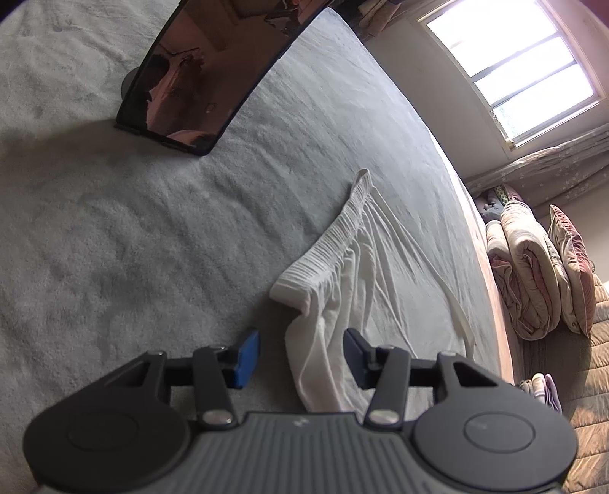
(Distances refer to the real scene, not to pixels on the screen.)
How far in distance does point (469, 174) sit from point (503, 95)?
0.880 meters

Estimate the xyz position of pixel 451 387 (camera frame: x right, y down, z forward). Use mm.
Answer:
(42, 33, 65)

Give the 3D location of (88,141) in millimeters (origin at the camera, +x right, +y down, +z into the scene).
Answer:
(-129, -77, 125)

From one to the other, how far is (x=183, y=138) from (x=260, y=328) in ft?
0.456

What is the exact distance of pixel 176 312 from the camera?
0.446 ft

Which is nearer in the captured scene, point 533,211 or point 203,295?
point 203,295

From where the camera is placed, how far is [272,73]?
0.306 metres

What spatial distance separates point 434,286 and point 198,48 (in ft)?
1.359

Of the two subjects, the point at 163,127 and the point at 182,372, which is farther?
the point at 163,127

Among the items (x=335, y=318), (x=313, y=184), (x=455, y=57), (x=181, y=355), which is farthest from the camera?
(x=455, y=57)

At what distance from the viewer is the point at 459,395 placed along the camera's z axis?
0.199 feet

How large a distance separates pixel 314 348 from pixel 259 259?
2.70 inches

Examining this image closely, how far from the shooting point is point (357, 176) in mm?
337

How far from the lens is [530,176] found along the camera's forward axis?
5.645ft

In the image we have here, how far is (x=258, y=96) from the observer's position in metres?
0.260

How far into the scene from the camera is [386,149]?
495mm

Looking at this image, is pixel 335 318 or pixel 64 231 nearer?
pixel 64 231

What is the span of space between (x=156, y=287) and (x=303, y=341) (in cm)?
9.4

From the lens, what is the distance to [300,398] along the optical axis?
164mm

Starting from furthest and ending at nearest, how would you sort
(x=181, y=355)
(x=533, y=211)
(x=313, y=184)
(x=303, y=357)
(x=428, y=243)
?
(x=533, y=211), (x=428, y=243), (x=313, y=184), (x=303, y=357), (x=181, y=355)

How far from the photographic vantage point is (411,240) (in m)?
0.392

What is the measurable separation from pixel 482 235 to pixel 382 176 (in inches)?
39.21

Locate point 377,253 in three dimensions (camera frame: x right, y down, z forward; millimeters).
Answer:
(82, -15, 297)
